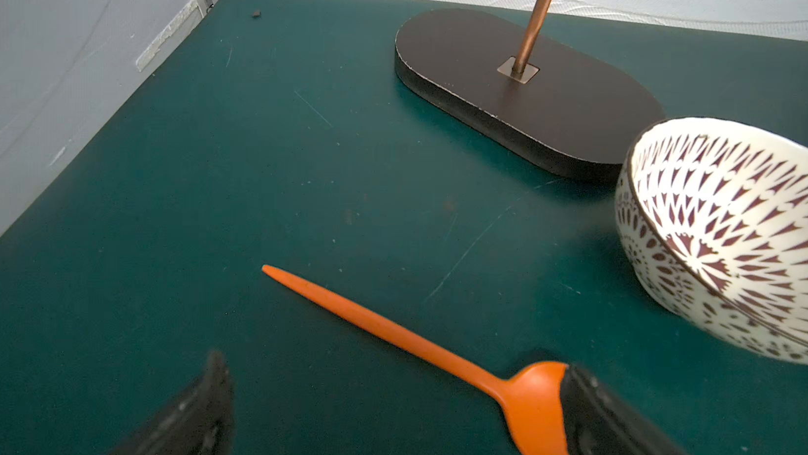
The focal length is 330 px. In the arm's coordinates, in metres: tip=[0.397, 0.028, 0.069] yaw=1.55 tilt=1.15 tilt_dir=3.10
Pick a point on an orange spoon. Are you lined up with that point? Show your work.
Orange spoon: pixel (417, 343)
Spot straight below the gripper: (394, 414)
Gap right in the picture ≈ 0.010 m
Gap up in the picture ≈ 0.026 m
Picture right, in the arm's axes = (cos(yaw), sin(yaw)) = (cos(1.55), sin(1.55)) = (0.021, 1.000)
Picture up, in the arm's axes = (-sin(yaw), cos(yaw)) = (-1.000, 0.021)
Move = gap right × picture right + gap up × picture up = 0.010 × (0.021, 1.000) + 0.026 × (-1.000, 0.021) = (-0.026, 0.011) m
Goal = tip + move = (0.397, 0.028) + (-0.026, 0.011) = (0.371, 0.039) m
Length of the move = √((-0.026)² + 0.011²) = 0.028 m
Lined up (within 0.02 m)? 0.028 ≥ 0.02, so no
